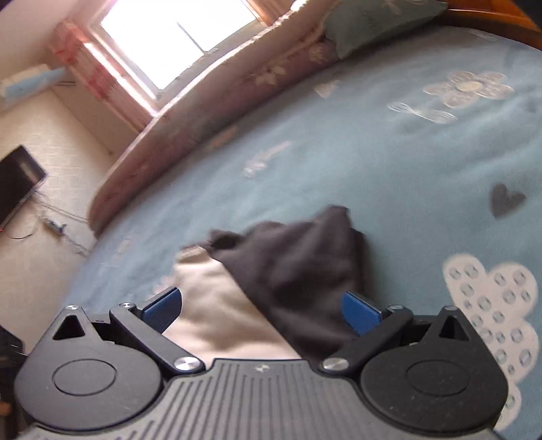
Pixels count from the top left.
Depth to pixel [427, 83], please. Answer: About 31.0 cm
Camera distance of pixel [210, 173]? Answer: About 62.5 cm
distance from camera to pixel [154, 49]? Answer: About 193.5 cm
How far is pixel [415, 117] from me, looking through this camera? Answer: About 27.9 cm
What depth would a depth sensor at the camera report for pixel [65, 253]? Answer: About 157.6 cm
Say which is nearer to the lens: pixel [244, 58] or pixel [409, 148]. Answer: Pixel [409, 148]
